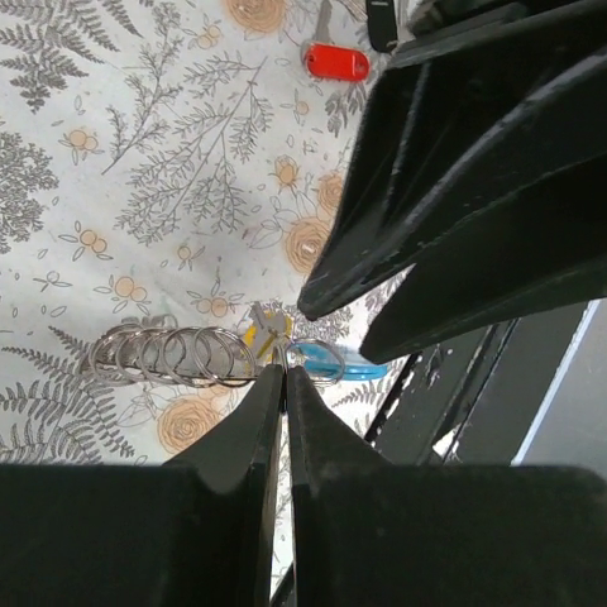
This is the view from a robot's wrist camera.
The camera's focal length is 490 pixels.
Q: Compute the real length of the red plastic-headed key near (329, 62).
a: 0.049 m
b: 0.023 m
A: a
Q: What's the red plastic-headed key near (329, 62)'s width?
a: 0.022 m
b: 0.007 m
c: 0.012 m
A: a
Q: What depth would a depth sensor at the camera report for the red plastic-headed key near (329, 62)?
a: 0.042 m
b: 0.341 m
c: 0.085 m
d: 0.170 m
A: b
